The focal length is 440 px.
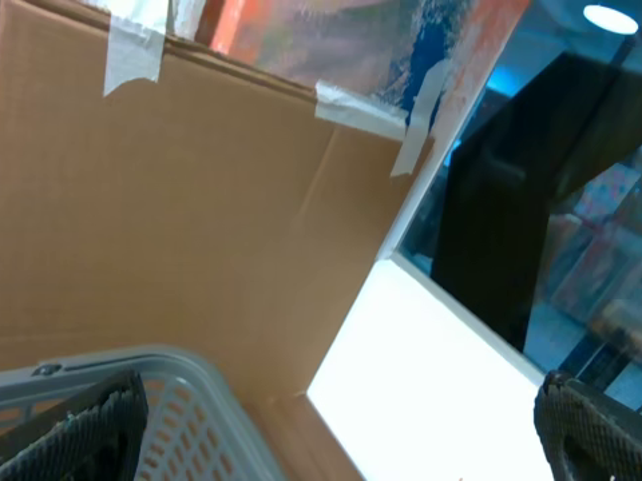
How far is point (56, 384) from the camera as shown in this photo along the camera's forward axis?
441 mm

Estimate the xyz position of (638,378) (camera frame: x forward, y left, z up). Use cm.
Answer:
(53.9, -41.1, -17.9)

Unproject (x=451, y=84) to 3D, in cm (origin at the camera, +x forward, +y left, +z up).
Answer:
(68.7, -21.0, 25.0)

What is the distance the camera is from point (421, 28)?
1.963 feet

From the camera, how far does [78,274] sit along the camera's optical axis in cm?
51.7

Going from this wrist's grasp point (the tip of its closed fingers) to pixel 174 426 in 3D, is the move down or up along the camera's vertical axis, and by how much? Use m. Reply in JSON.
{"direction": "down", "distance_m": 0.192}

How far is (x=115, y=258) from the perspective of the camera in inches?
20.97

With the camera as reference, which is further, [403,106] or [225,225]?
[403,106]

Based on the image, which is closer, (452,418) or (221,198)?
(221,198)

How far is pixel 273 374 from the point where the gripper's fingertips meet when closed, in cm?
79.2

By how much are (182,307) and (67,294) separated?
5.97 inches

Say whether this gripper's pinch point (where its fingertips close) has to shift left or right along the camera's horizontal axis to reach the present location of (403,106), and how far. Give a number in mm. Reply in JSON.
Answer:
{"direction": "right", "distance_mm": 123}

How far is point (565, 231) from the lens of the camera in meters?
0.61

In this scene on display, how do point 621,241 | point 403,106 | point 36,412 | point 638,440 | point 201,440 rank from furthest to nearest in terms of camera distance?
point 403,106 → point 621,241 → point 201,440 → point 36,412 → point 638,440

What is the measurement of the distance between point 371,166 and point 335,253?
0.16m

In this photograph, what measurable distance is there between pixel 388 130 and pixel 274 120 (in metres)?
0.20

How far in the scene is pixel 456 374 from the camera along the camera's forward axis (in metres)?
0.71

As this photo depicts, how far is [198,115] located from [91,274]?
22.9cm

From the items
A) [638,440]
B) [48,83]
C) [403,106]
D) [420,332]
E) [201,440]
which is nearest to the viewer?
[638,440]

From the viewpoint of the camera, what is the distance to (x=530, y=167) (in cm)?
65.1

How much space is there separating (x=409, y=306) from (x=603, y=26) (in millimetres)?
520

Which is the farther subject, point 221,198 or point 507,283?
point 507,283

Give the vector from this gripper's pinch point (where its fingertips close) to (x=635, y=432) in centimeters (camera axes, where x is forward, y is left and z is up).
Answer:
(-3.1, -4.5, 0.4)

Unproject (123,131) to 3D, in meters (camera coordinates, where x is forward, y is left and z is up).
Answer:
(0.459, 0.205, 0.113)

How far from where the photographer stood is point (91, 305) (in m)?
0.55

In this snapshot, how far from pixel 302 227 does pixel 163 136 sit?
25.9cm

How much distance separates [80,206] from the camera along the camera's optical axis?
18.76 inches
